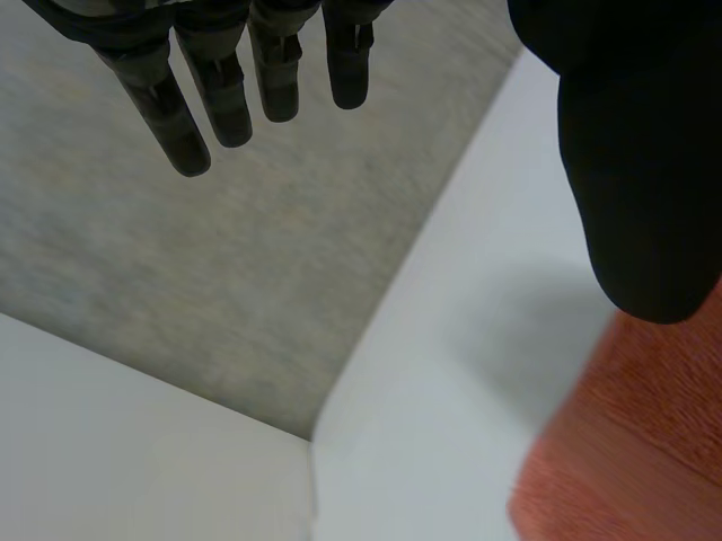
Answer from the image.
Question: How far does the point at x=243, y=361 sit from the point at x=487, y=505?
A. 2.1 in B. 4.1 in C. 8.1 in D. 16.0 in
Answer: D

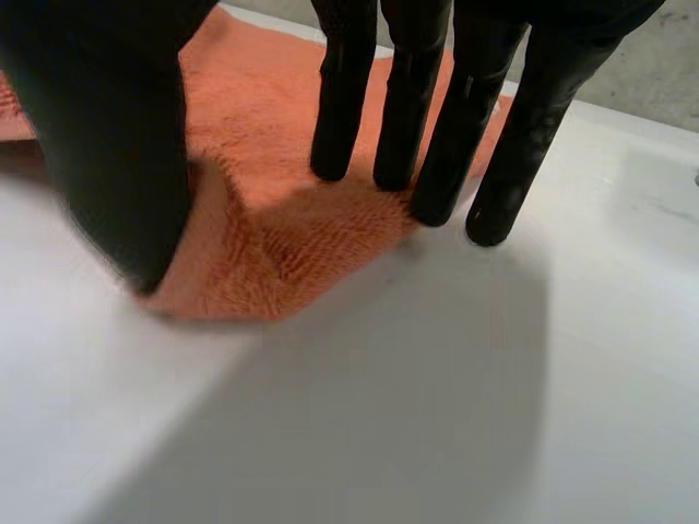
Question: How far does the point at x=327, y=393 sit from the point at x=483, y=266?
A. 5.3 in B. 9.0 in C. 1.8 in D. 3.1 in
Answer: D

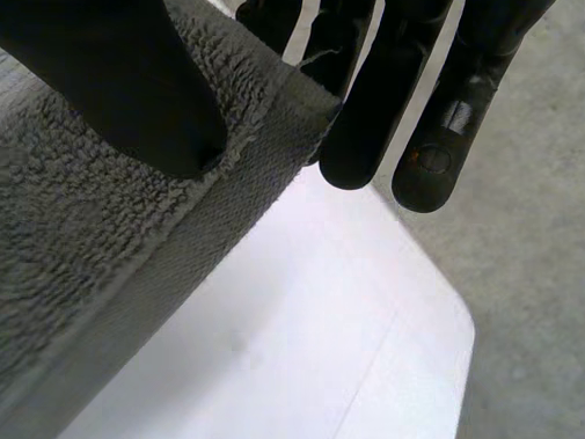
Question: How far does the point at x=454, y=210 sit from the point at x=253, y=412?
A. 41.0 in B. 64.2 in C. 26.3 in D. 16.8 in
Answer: D

